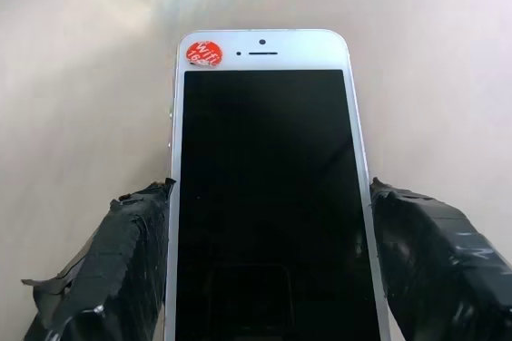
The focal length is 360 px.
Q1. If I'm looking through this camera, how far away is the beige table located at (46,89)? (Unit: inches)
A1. 5.4 inches

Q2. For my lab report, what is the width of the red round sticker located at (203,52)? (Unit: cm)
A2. 1.3 centimeters

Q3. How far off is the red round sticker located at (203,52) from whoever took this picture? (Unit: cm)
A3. 12.5 centimeters

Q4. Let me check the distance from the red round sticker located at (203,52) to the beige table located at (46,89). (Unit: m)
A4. 0.063 meters

